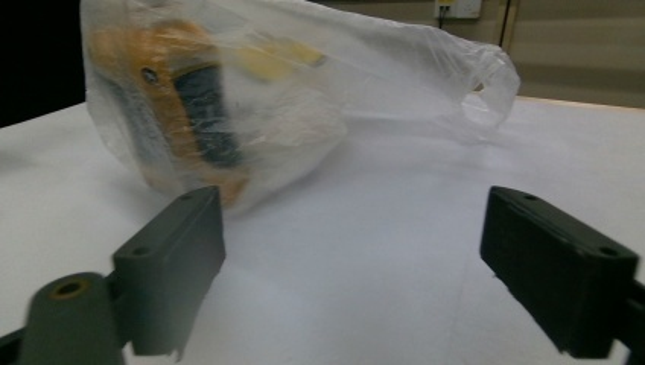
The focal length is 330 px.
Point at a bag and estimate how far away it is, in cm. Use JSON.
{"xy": [251, 98], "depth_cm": 25.2}
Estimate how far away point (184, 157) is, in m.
0.24
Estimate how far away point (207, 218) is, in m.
0.09
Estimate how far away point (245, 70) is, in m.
0.24
